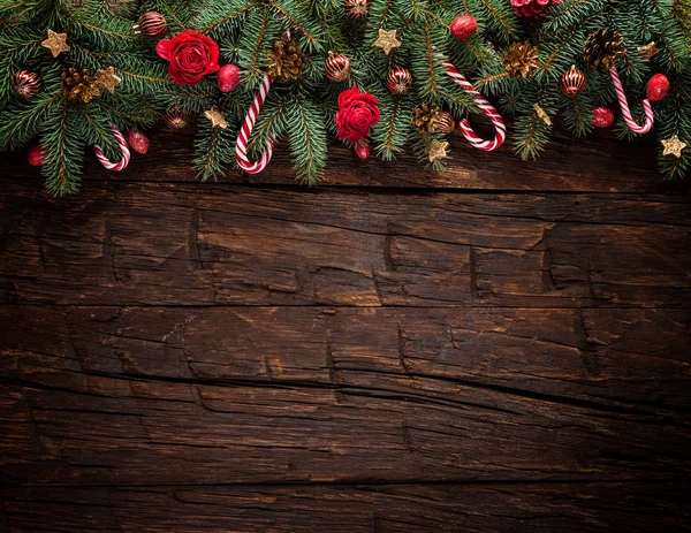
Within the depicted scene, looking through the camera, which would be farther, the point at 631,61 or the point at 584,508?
the point at 584,508

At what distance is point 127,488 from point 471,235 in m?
0.79

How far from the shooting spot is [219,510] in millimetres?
1226

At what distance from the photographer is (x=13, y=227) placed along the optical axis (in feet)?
3.75

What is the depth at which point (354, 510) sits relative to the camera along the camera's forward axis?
124 cm

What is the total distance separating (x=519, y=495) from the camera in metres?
1.26

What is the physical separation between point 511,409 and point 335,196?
1.72 ft

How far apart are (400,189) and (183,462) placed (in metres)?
0.64

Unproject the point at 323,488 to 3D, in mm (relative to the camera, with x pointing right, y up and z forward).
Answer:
(-43, -422, 1234)

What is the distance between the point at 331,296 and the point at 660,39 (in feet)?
2.31

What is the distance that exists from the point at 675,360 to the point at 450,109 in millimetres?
654

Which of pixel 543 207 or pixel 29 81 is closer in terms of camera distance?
pixel 29 81

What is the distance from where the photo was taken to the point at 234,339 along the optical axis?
1.19 meters

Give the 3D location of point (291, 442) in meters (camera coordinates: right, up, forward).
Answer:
(-0.10, -0.33, 1.21)

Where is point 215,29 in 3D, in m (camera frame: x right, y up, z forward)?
(-0.20, 0.37, 1.02)

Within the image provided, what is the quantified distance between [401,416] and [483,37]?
0.69m

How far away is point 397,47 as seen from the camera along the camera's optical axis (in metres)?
1.05

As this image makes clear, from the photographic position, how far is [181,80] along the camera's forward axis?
985 millimetres

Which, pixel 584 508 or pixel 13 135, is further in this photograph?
pixel 584 508

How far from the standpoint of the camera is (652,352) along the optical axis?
1245 millimetres

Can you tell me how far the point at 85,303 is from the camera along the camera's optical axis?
1.16m
